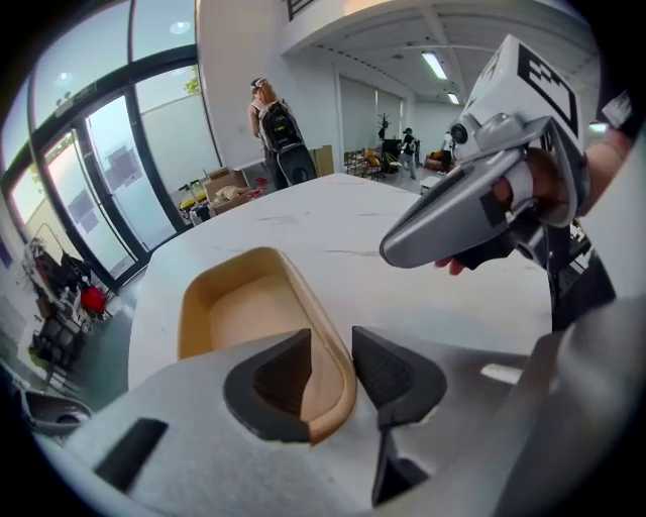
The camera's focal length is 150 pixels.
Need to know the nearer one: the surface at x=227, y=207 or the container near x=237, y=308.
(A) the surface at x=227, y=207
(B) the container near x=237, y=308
(B) the container near x=237, y=308
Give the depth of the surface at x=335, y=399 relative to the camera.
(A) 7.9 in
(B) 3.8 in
(B) 3.8 in
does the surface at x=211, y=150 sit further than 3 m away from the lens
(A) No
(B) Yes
(A) No
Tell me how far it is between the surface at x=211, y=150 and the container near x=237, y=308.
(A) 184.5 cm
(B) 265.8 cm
(B) 265.8 cm
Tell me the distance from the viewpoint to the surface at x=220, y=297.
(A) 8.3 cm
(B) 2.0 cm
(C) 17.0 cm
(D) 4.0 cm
(C) 17.0 cm
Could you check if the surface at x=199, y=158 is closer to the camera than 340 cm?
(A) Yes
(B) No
(A) Yes
